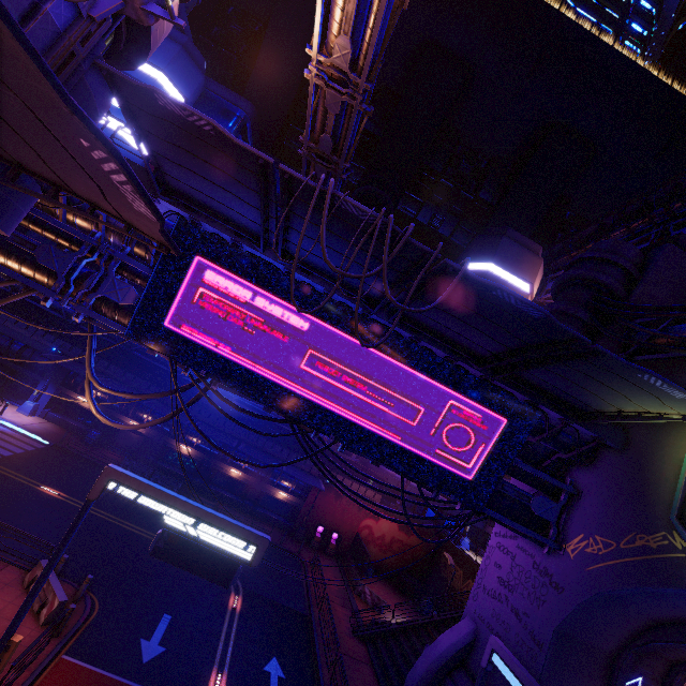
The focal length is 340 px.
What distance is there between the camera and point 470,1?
168 ft

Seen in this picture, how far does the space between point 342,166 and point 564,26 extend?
62918 mm

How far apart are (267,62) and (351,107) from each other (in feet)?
193

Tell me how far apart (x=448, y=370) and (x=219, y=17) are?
274ft

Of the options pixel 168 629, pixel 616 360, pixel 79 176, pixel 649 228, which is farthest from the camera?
pixel 649 228

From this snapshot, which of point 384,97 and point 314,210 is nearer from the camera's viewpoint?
point 314,210

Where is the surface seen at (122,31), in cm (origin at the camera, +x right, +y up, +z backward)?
(-548, 774, -853)

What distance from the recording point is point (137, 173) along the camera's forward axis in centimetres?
1113

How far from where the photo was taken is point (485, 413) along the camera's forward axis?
40.1 feet

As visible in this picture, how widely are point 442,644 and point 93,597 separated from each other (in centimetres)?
1543

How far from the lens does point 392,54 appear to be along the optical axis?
59531 millimetres

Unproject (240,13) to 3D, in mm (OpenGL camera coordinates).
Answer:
(-19053, 61350, -63844)

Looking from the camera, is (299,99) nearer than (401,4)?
No

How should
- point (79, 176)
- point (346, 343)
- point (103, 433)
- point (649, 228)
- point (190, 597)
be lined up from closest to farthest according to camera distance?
point (79, 176) → point (346, 343) → point (190, 597) → point (103, 433) → point (649, 228)

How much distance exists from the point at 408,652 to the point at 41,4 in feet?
96.7

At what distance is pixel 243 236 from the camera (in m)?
11.4

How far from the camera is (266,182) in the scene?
329 inches

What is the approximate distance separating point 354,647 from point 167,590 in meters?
11.4

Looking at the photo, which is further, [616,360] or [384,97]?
[384,97]

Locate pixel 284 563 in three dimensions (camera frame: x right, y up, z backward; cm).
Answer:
(-455, -1715, -2670)

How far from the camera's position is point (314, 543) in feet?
104

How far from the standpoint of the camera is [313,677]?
661 inches

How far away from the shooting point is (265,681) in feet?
50.0
